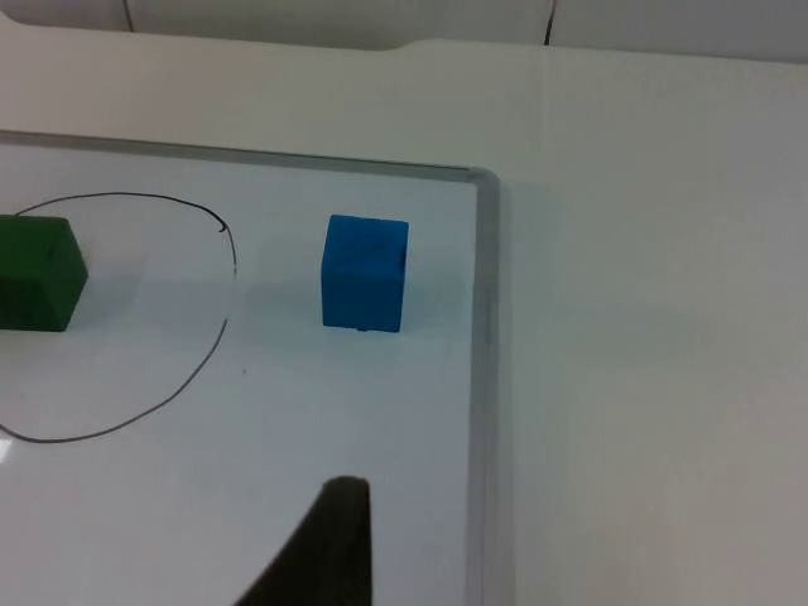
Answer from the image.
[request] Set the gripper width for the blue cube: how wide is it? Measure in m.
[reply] 0.049 m
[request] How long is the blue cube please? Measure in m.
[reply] 0.068 m
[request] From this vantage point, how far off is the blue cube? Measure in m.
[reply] 0.442 m
